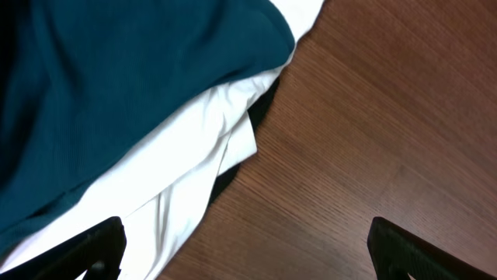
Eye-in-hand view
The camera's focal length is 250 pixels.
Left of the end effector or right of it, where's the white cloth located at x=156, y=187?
I'm going with left.
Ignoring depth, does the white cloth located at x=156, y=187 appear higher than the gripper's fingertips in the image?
Yes.
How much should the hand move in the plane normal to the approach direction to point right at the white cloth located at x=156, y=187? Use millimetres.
The gripper should go 61 millimetres to the left and 29 millimetres down.
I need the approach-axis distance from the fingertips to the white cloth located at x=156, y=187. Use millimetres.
Approximately 66 millimetres.
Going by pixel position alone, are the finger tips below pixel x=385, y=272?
No.
